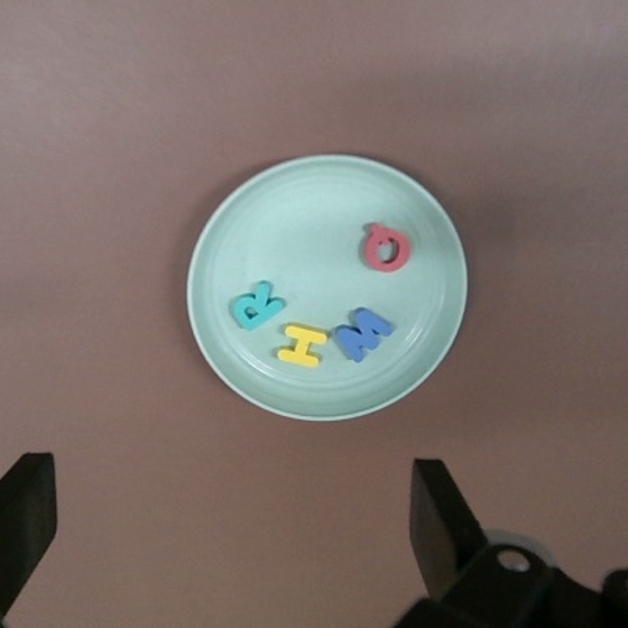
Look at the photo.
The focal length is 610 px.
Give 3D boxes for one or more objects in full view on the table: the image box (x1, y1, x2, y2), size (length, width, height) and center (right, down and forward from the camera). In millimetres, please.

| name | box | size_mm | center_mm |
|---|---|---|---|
| light green plate | [187, 156, 467, 421] | [196, 194, 23] | [10, -17, 448] |

